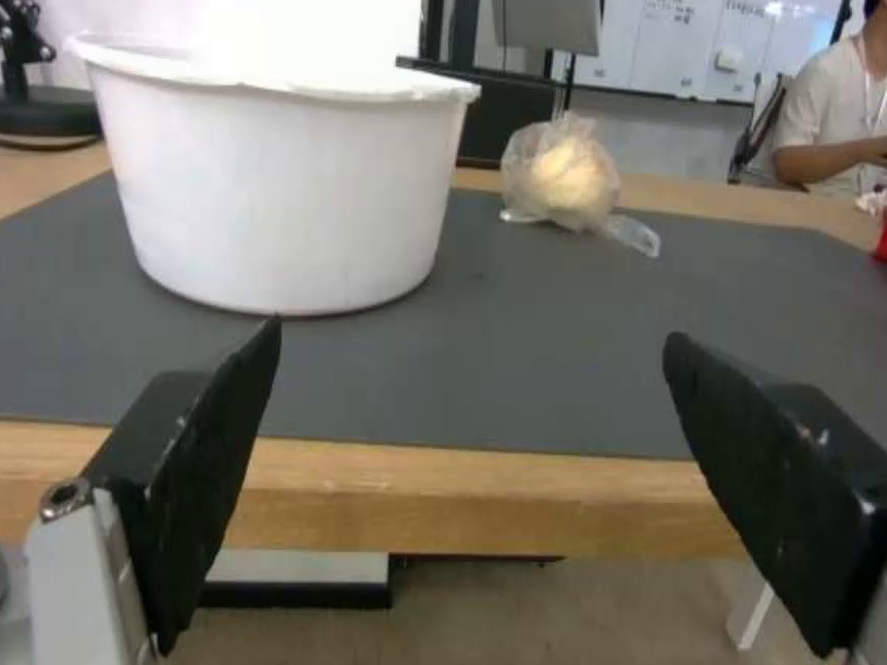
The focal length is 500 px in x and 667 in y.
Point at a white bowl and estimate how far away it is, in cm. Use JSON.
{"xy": [278, 181], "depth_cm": 23.7}
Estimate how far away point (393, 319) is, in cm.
29.5
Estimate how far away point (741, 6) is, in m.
2.719
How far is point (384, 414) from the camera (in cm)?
22.5
